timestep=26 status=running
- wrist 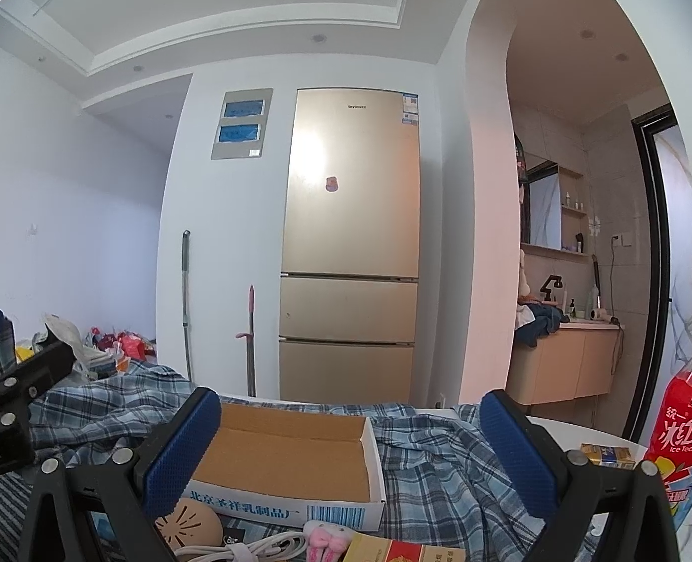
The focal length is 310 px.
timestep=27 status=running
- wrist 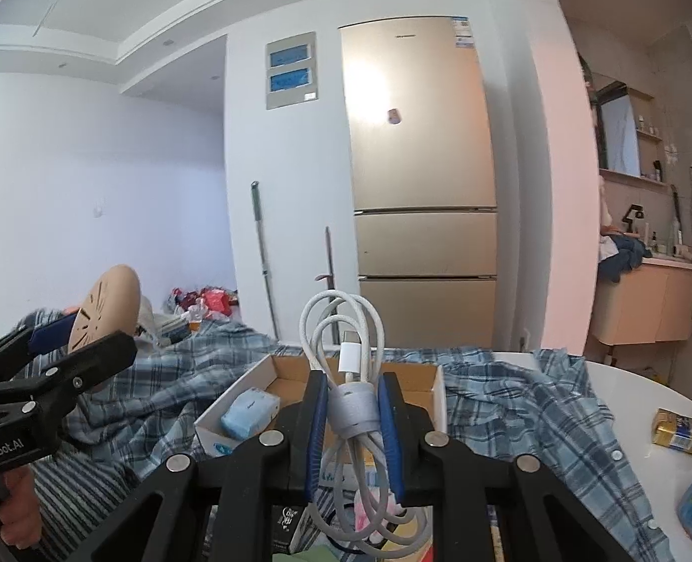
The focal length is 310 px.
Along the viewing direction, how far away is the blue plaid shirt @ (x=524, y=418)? 27.9cm.
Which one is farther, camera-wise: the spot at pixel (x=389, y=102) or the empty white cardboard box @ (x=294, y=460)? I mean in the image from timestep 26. The spot at pixel (x=389, y=102).
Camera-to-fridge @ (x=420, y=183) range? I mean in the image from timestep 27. 102.7cm.
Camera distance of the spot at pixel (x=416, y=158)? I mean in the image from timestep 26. 114.6cm.
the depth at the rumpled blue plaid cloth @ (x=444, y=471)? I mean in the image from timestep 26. 29.9cm.
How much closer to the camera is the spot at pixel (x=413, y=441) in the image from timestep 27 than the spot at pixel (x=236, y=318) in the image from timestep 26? 158.1cm.
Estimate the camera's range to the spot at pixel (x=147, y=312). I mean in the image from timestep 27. 50.3cm.
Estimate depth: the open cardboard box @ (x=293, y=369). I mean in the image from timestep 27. 41.9cm.
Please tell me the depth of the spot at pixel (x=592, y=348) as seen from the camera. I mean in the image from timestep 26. 119.3cm.
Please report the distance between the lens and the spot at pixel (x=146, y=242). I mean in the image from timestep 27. 246.9cm.
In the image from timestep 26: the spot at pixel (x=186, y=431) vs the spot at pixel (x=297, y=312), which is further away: The spot at pixel (x=297, y=312).
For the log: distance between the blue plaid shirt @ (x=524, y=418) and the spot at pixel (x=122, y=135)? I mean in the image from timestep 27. 324.6cm.
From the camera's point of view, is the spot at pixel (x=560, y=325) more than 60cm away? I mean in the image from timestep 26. Yes.
